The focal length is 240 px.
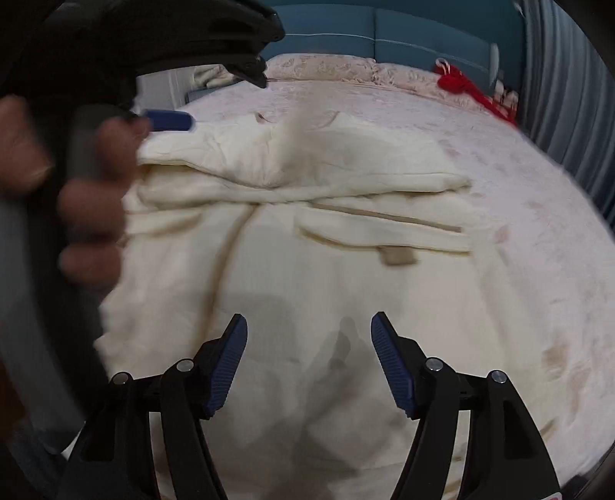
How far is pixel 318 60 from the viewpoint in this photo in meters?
1.006

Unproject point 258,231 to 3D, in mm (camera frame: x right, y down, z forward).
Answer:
(-44, -24, 206)

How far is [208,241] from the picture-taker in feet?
0.645

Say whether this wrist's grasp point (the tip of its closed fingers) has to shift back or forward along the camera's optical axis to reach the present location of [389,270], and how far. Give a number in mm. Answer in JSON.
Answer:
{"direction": "forward", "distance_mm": 38}

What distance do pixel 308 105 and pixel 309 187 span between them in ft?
1.701

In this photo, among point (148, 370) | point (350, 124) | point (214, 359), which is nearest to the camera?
point (214, 359)

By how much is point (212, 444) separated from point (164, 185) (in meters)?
0.305

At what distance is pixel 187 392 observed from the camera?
61 mm

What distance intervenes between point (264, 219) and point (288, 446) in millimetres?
184

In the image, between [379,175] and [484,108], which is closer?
[379,175]

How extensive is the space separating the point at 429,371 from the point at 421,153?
1.083ft

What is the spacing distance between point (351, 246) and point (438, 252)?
0.074 meters

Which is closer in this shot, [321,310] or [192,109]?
[321,310]

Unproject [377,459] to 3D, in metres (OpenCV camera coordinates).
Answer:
(0.036, 0.104, 0.088)

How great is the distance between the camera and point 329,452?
0.092 meters

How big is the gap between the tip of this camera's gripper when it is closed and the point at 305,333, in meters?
0.013

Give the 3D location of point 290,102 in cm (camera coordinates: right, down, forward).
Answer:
(-5.8, -50.4, 64.9)

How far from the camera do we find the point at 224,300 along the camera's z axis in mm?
158

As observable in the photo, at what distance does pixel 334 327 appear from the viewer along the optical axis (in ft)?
0.460

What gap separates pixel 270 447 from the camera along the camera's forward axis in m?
0.095

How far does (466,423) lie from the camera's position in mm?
94

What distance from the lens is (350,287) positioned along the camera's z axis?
0.522 feet

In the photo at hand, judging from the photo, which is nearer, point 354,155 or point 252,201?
point 252,201

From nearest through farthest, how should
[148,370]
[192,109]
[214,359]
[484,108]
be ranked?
1. [214,359]
2. [148,370]
3. [192,109]
4. [484,108]

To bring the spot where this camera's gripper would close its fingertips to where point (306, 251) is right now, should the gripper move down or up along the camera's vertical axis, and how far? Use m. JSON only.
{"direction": "up", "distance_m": 0.043}

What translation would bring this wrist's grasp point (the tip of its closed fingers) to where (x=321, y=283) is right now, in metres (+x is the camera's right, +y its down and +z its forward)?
(0.008, -0.020, 0.034)

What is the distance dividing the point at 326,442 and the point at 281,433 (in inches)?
0.93
